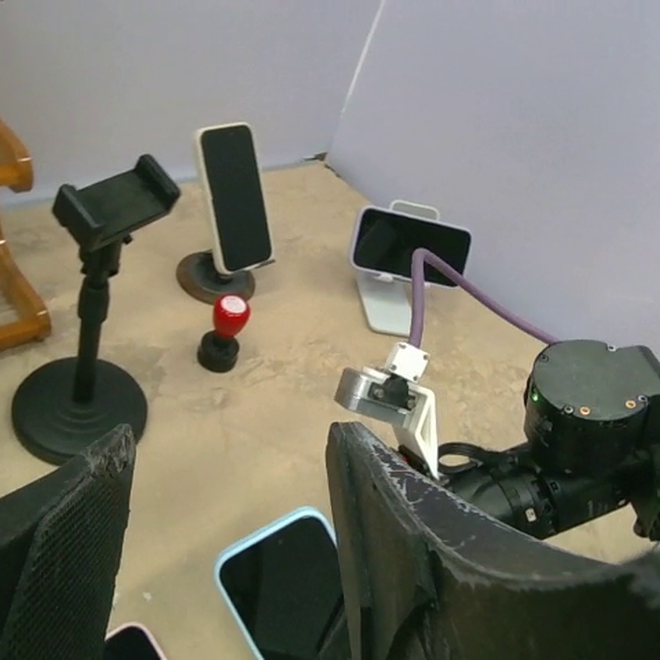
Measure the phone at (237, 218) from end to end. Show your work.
Real size ≈ 14.9 cm
Opposite edges: (221, 125), (246, 270)
Size in the image = sqrt((246 - 221)^2 + (270 - 125)^2) = 147 px
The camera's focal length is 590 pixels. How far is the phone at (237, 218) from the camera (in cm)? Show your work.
Depth = focal length * real size / size in the image = 590 * 14.9 / 147 = 59.8 cm
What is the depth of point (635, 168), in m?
0.71
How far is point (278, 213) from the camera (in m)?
0.85
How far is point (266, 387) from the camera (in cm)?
59.8
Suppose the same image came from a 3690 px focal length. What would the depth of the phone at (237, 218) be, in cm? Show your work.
Depth = focal length * real size / size in the image = 3690 * 14.9 / 147 = 374.0 cm
